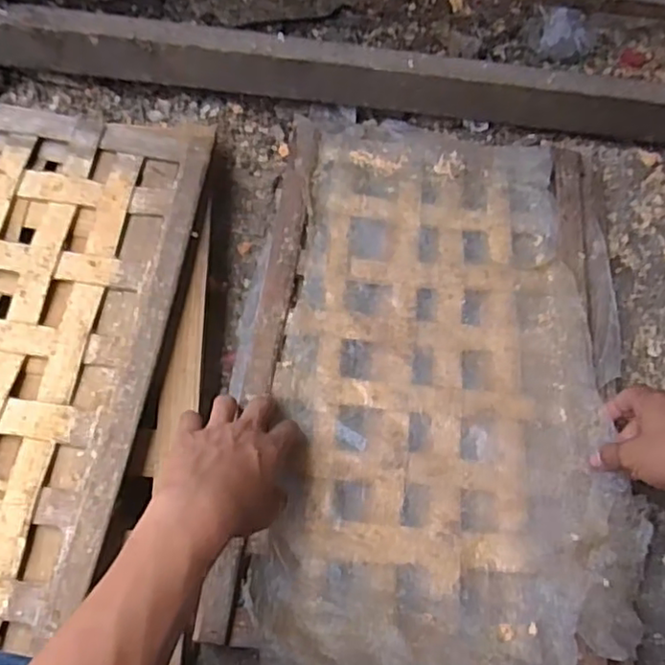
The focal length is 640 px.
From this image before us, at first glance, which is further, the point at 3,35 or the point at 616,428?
the point at 3,35

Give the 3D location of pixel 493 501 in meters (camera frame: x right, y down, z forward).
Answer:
(0.139, 0.148, 0.544)

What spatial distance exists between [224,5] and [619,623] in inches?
30.83

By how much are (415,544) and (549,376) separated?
8.22 inches

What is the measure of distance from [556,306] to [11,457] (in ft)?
1.675

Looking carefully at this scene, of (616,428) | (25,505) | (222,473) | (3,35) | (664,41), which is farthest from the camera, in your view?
(664,41)

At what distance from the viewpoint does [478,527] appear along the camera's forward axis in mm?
533

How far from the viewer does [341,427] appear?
56.1 cm

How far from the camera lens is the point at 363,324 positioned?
2.030 feet

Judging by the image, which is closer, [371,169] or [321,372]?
[321,372]

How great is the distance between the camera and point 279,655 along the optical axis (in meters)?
0.447

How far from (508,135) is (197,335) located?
17.73 inches

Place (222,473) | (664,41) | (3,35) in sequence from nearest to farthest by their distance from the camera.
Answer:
1. (222,473)
2. (3,35)
3. (664,41)

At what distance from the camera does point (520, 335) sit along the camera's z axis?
62.9 centimetres

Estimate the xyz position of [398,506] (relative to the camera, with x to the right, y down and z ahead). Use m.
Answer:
(0.055, 0.149, 0.530)

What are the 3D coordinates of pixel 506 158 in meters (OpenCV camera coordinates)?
(0.187, -0.184, 0.726)

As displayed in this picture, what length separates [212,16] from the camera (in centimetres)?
81.6

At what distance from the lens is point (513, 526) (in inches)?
20.97

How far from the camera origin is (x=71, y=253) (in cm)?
59.1

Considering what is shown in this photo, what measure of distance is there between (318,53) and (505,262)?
0.293 metres

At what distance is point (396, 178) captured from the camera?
0.707m

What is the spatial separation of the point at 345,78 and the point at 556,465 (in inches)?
17.71

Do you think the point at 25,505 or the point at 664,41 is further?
the point at 664,41
